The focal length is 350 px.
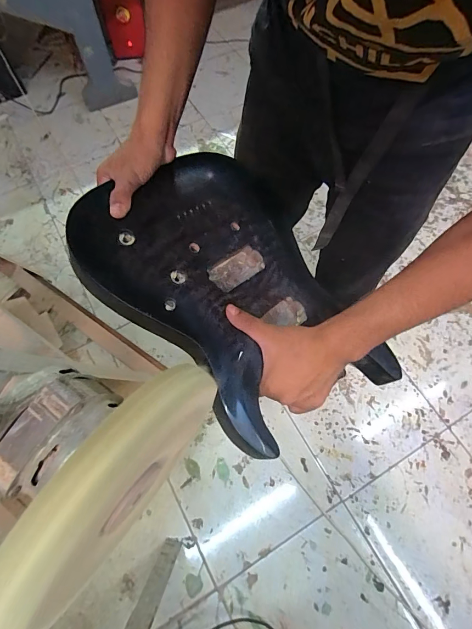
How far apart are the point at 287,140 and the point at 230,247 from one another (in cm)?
21.0

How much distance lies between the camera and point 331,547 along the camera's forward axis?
0.930 m

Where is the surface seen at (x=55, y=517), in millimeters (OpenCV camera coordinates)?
(-114, 128, 222)

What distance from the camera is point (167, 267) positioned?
0.409 m

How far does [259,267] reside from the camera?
481 mm

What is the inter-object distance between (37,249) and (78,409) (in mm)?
1198

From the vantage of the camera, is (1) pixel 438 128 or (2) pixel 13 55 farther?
(2) pixel 13 55

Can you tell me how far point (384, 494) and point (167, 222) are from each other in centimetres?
97.3

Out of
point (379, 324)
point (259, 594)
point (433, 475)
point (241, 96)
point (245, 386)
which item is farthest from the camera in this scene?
point (241, 96)

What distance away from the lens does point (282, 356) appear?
0.399 metres

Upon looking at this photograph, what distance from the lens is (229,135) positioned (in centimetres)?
154.8

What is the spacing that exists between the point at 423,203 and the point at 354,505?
82.7cm

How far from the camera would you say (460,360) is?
3.705 ft

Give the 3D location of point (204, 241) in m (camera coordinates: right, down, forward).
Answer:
(-0.039, -0.091, 0.441)

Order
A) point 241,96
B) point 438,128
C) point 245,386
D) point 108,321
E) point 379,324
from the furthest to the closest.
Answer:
1. point 241,96
2. point 108,321
3. point 438,128
4. point 245,386
5. point 379,324

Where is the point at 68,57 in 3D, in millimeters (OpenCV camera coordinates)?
(-854, -1309, 1792)

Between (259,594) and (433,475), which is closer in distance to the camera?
(259,594)

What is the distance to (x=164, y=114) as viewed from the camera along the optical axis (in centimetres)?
42.8

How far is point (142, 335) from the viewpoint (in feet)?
3.893

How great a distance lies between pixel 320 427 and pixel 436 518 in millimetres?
375

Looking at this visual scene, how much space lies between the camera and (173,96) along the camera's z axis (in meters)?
0.430

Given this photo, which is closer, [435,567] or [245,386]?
[245,386]

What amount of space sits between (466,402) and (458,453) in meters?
0.159
